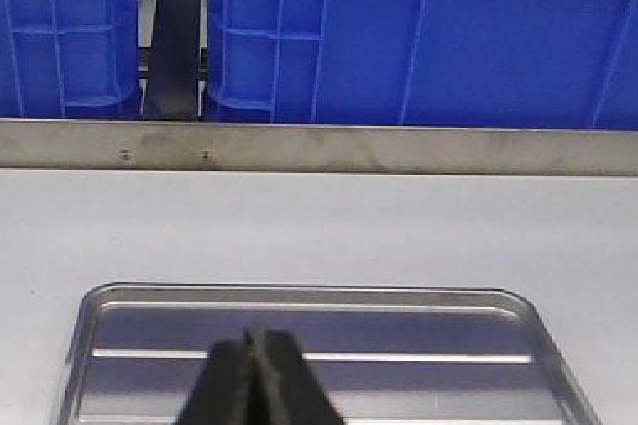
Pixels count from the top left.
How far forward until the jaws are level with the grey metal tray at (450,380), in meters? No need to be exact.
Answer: 0.24
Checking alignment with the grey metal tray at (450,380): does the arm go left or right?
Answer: right
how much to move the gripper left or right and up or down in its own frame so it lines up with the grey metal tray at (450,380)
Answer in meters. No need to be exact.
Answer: 0.10 right / 0.16 down
